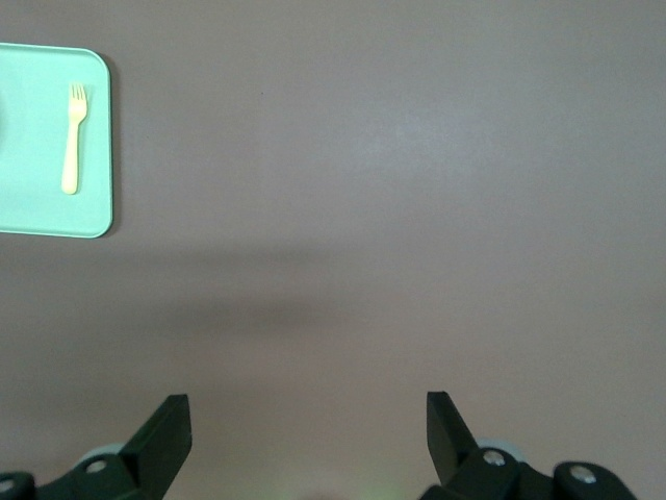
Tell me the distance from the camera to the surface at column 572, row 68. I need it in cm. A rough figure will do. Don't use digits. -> Fifty-four centimetres.
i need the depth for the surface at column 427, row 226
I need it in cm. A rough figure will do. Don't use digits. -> Fifty-nine centimetres.
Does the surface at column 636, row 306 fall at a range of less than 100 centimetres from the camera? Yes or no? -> Yes.
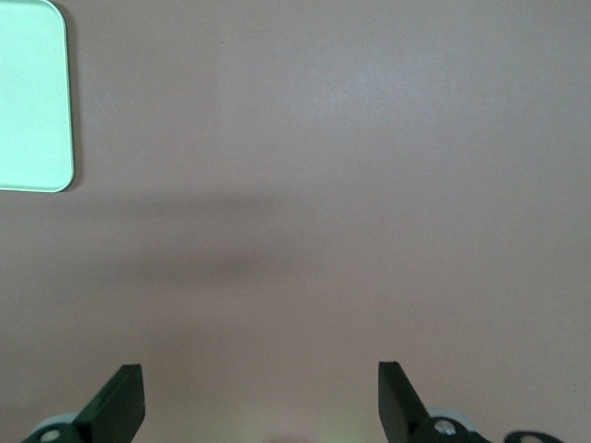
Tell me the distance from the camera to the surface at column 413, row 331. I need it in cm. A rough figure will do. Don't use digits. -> Sixty-four centimetres.
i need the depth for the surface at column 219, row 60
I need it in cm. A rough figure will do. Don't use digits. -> Fifty-five centimetres.
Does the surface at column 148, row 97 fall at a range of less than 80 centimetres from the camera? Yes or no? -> Yes.
